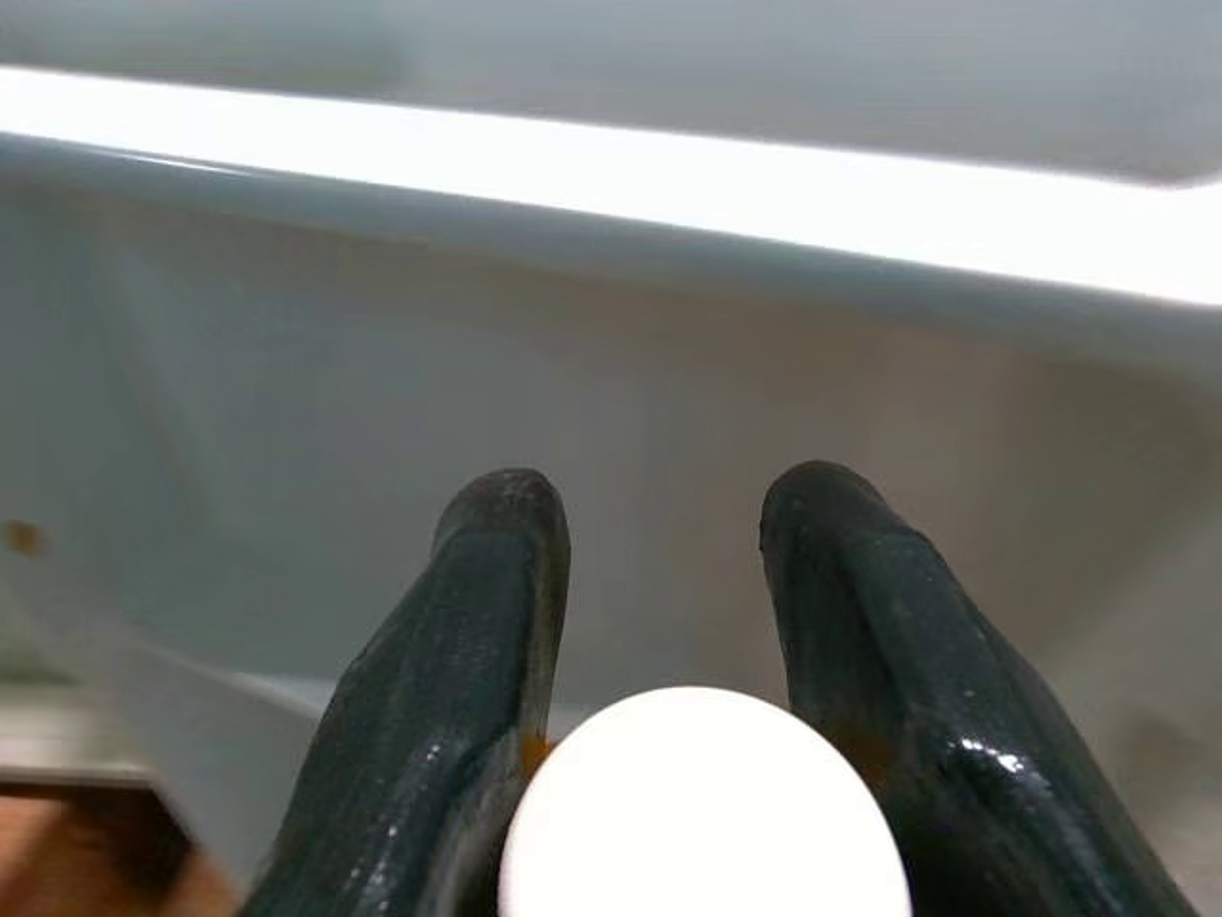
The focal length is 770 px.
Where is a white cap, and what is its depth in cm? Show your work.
Position in the image: (705, 805)
Opposite edges: (522, 801), (875, 801)
Size in the image = 875 - 522 = 353 px
Physical size ≈ 2.7 cm
Distance = focal length * physical size / size in the image = 770 * 2.7 / 353 = 5.9 cm
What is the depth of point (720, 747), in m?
0.060
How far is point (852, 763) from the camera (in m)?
0.068
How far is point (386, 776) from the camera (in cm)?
5.4
